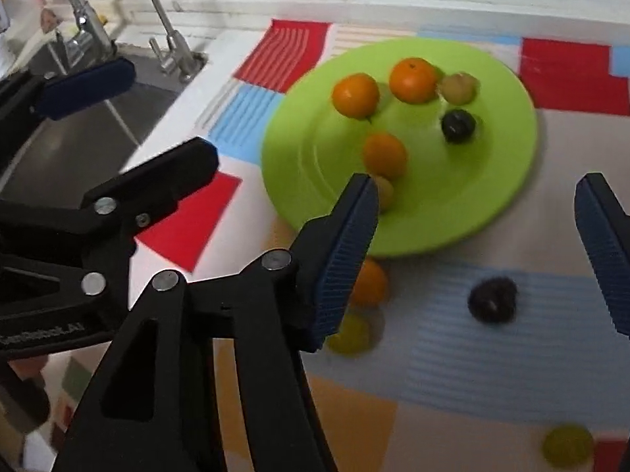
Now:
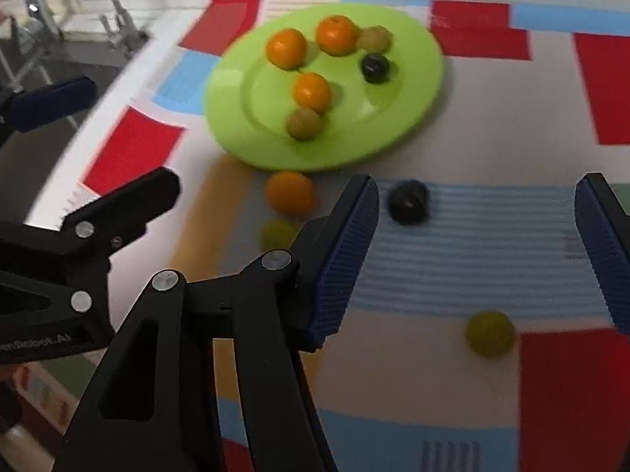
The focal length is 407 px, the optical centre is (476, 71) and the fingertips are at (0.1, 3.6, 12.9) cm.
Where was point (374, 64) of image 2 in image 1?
[456, 123]
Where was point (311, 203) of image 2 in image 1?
[382, 293]
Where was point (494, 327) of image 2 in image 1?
[574, 445]
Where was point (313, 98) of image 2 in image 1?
[385, 162]
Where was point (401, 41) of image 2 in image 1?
[488, 90]
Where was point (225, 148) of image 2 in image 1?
[282, 212]
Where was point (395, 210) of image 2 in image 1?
[478, 307]
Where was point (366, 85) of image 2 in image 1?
[447, 146]
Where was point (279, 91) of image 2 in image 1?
[346, 146]
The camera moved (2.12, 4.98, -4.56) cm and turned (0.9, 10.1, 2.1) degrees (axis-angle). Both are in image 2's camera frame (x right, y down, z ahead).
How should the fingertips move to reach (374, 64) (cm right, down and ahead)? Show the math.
Match in image 1: (456, 123)
Lens distortion: small
Corrected for the turn = (456, 123) rotated by (-0.9, -10.1, -2.1) degrees = (385, 133)
Parallax in y = 133 − 64 = 69 px
Pixels from centre = 133 − 71 = 62 px
Depth = (focal length × move down − pixels from centre × move ahead) / parallax = (407 × 4.98 − 62 × (-4.56)) / 69 = (2026.86 − (-282.72)) / 69 = 2309.58 / 69 = 33.5 cm
Right of the camera ≈ -8.6 cm
Down from the camera ≈ -0.6 cm
From the fingertips = (right, down, depth) − fingertips = (-8.6, -0.6, 33.5) − (0.1, 3.6, 12.9) = (-8.7, -4.2, 20.6) cm
Would closing now pinch that exact spot? no
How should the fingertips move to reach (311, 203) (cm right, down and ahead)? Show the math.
Match in image 1: (382, 293)
Lens distortion: too large to triangulate
Depth ≈ 23.6 cm
Right of the camera ≈ -10.6 cm
Down from the camera ≈ 8.5 cm
From the fingertips = (right, down, depth) − fingertips = (-10.6, 8.5, 23.6) − (0.1, 3.6, 12.9) = (-10.7, 4.9, 10.7) cm
Would closing now pinch that exact spot? no
